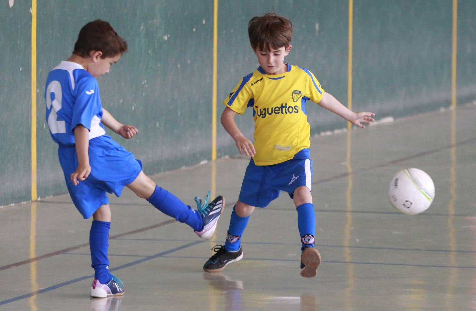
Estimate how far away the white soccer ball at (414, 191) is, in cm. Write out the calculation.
Endpoints: (411, 167), (411, 215)
Physical size ≈ 30.5 cm
Size in pixels = 215 - 167 = 48 px
Focal length ≈ 1770 px
Depth = focal length · physical size / size in pixels = 1770 · 30.5 / 48 = 1124.7 cm
